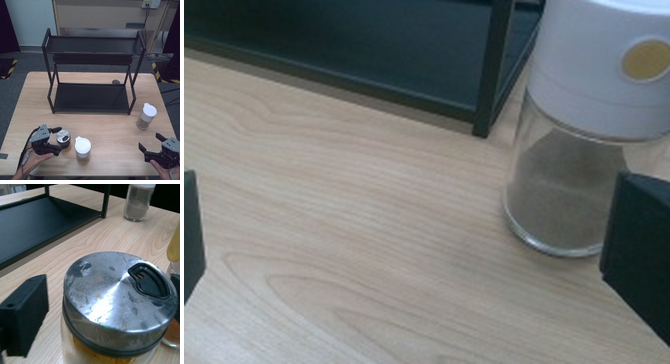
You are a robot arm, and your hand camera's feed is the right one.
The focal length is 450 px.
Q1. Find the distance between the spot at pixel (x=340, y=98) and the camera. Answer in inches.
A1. around 12.0 inches

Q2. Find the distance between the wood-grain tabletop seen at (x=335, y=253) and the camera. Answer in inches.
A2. around 8.2 inches

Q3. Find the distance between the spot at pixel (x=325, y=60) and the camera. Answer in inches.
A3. around 12.7 inches

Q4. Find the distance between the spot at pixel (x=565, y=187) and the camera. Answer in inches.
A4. around 7.2 inches

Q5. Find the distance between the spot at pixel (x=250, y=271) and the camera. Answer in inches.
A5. around 7.7 inches

